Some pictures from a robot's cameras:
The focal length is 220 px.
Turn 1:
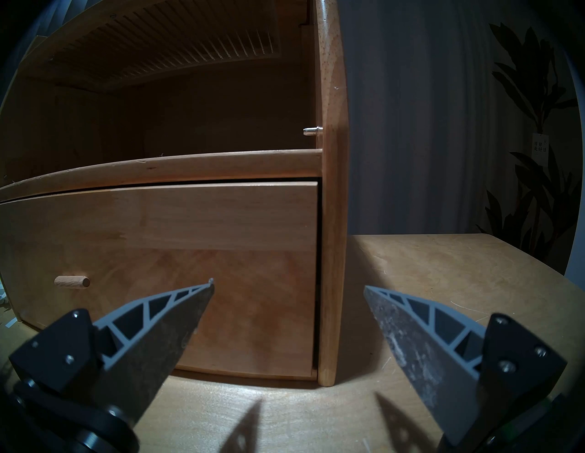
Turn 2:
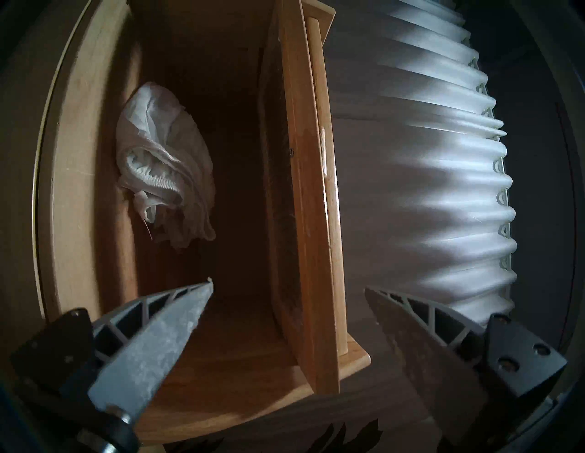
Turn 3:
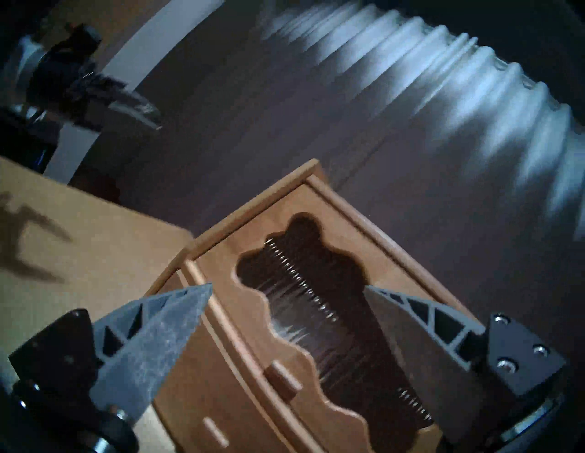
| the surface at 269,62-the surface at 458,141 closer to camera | surface at 458,141 |
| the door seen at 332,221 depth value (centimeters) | 29.6 |
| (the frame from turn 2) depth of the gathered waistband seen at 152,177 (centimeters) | 20.0 |
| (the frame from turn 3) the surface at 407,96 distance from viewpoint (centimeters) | 121.4 |
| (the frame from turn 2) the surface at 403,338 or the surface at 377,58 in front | surface at 403,338 |
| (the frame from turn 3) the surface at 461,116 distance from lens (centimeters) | 109.2 |
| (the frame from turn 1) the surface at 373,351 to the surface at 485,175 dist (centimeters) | 117.2 |
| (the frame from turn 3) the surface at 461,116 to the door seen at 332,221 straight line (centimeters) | 135.7 |
